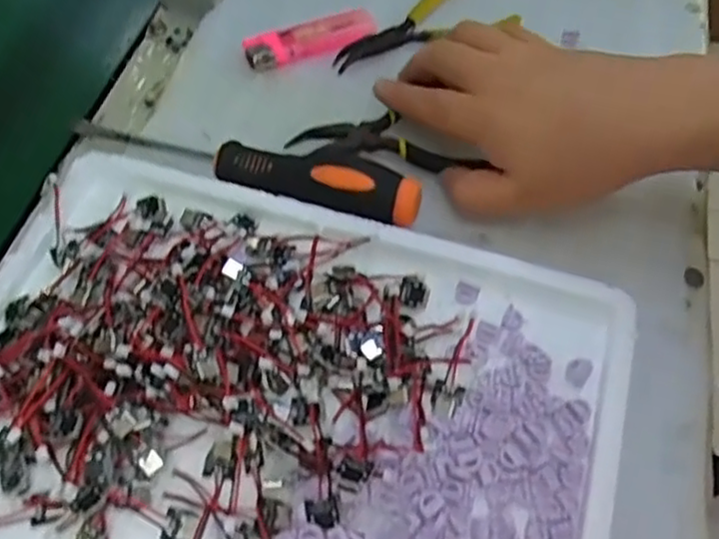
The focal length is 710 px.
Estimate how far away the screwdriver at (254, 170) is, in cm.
35.3
